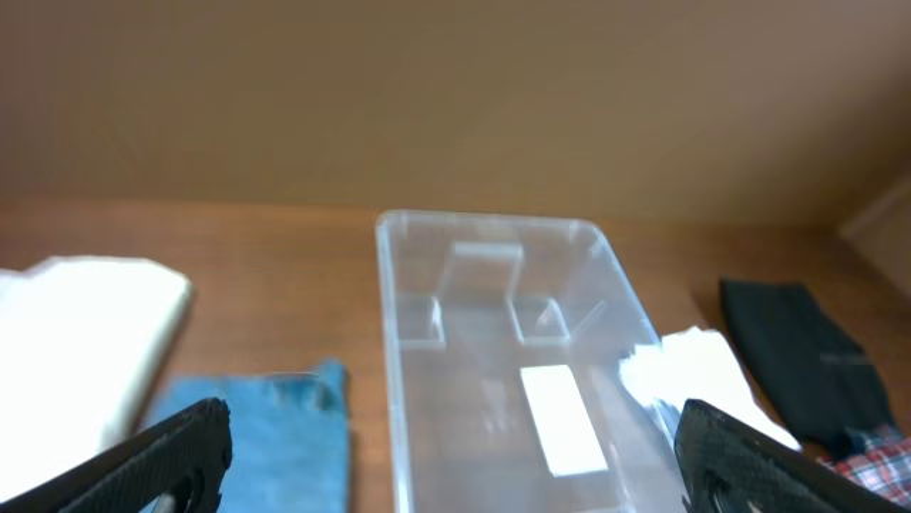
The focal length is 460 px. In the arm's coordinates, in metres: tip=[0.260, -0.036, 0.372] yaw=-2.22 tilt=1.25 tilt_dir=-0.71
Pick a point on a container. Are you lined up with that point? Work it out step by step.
Container: at (527, 436)
Spot straight below the gripper: below the image
Offset right in the image ≈ 0.149 m
Offset up in the image ≈ 0.176 m
Image right, in the arm's axes = (cos(yaw), sin(yaw)) = (cos(-2.22), sin(-2.22)) = (-0.605, -0.797)
Image up, in the arm's axes = (-sin(yaw), cos(yaw)) = (0.797, -0.605)
Move = offset right × image right + offset up × image up = 0.149 × (-0.605, -0.797) + 0.176 × (0.797, -0.605) = (0.050, -0.225) m
Target = tip + move = (0.260, -0.036) + (0.050, -0.225) = (0.310, -0.261) m
Length of the move = √(0.050² + (-0.225)²) = 0.230 m
Lined up (within 0.02 m)? 0.230 ≥ 0.02, so no
